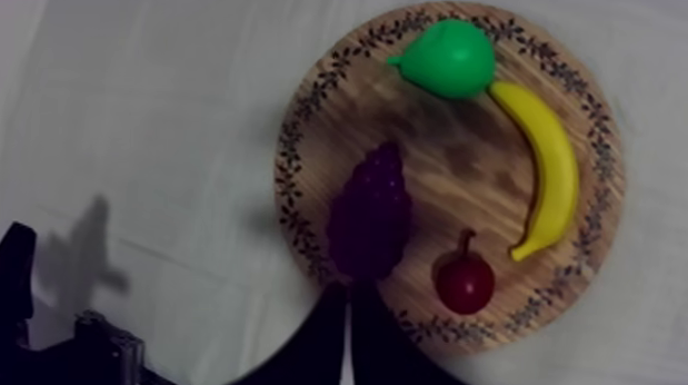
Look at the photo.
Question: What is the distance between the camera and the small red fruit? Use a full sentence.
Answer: The estimated depth of the small red fruit from the camera is 307 mm.

